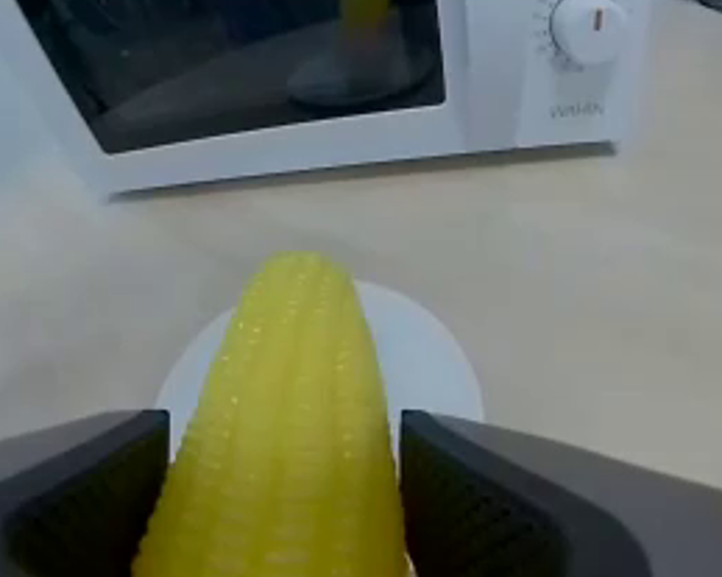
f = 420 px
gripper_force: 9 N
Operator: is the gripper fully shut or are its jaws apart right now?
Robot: Open, jaws apart
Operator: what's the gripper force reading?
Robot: The gripper force reads 9 N.
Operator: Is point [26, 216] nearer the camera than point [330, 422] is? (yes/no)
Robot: No.
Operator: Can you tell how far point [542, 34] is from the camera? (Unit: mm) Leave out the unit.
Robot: 202
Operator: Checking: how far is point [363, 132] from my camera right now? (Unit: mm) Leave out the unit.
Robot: 267
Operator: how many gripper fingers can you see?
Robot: Two fingers
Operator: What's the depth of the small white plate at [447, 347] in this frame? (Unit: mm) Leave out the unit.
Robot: 202
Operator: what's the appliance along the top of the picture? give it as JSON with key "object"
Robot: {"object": "white microwave"}
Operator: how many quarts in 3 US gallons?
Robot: There are 12 quarts in 3 US gallons.
